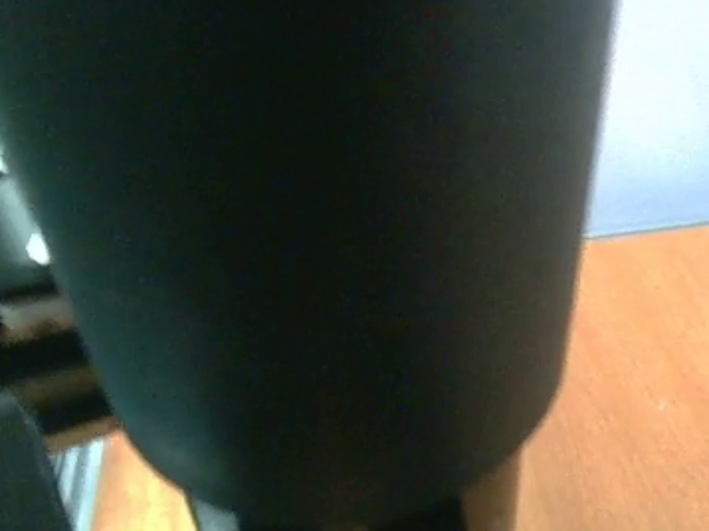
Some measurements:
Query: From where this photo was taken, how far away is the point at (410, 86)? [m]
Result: 0.047
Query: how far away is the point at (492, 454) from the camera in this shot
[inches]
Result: 2.4
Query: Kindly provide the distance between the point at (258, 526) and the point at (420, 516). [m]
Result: 0.013
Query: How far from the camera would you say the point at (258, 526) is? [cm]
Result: 6.2
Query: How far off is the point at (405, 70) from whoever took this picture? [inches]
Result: 1.8
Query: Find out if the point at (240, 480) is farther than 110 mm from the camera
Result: No
